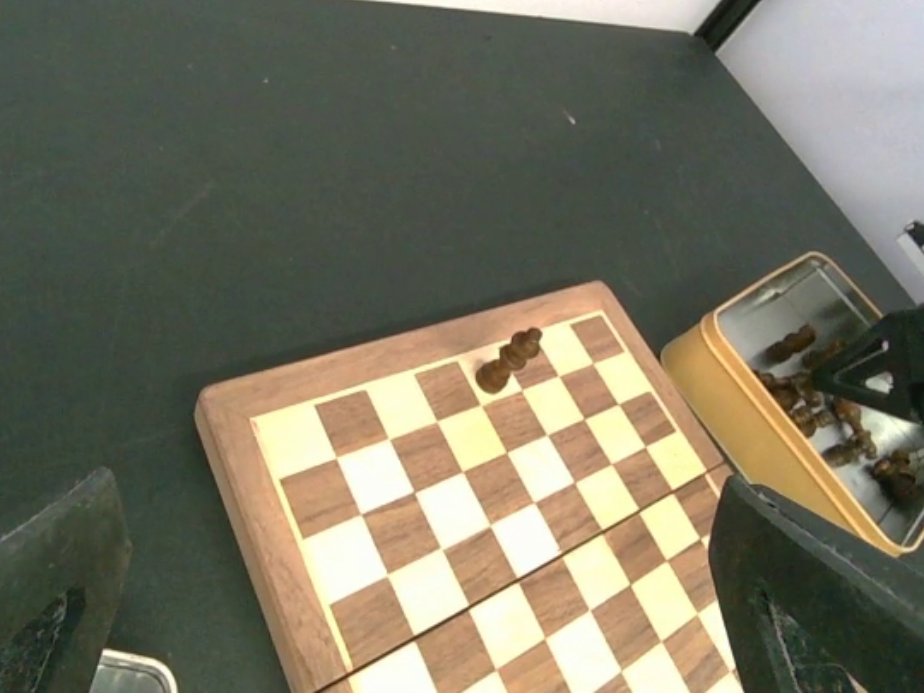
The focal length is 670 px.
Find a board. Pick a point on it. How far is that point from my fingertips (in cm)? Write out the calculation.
Where the fingertips would meet: at (421, 518), depth ~ 9.6 cm
Board: at (397, 497), depth ~ 33.1 cm
Forward = object depth - fingertip depth = 33.1 - 9.6 = 23.5 cm
Right of the fingertips ~ -1.0 cm
Down from the fingertips ~ 7.1 cm
Total distance = sqrt(forward**2 + right**2 + down**2) = sqrt(23.5**2 + (-1.0)**2 + 7.1**2) = 24.6 cm
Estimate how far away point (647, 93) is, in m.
0.70
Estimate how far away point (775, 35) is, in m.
0.80
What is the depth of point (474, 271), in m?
0.47
